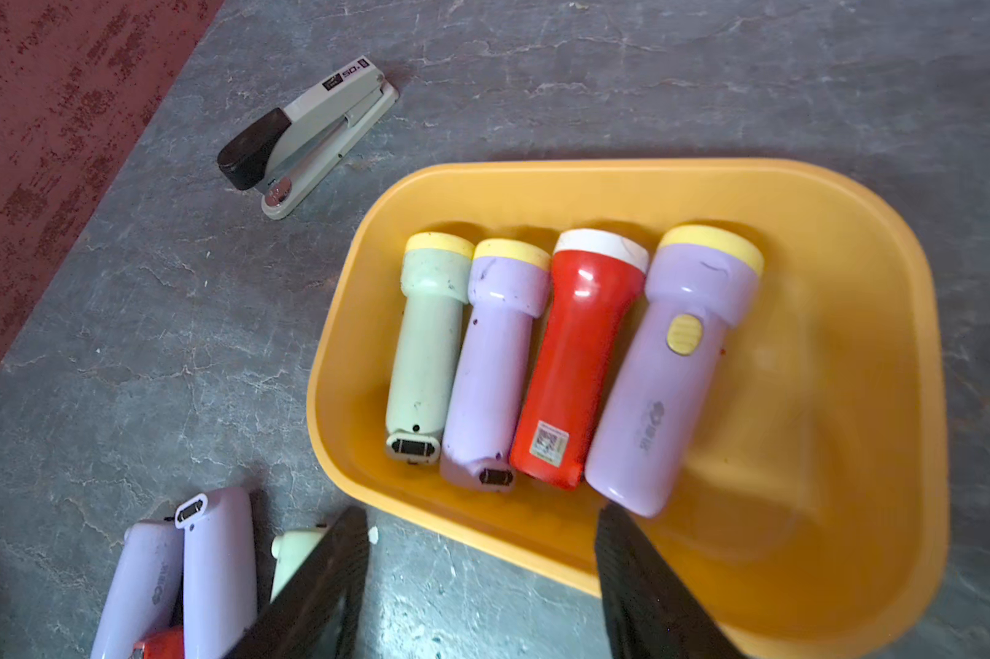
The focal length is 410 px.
Along its longest axis, the stapler near [268, 158] measures 139 mm.
Comparing the stapler near [268, 158] with the shallow orange-yellow plastic tray, the nearer to the camera is the shallow orange-yellow plastic tray.
